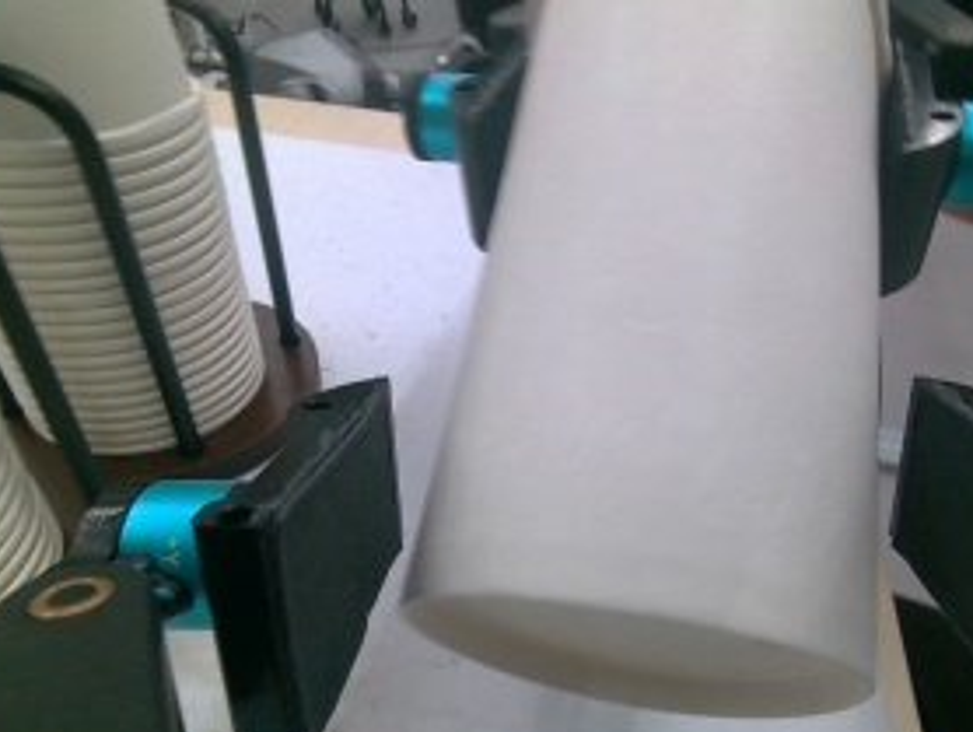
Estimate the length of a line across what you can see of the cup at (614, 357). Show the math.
True size ≈ 5.7 cm
Endpoints: (465, 357), (878, 359)
Size in pixels = √((878 − 465)² + (359 − 357)²) = 413 px
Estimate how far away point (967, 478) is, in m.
0.090
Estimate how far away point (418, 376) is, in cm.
30.5
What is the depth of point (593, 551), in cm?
8.7
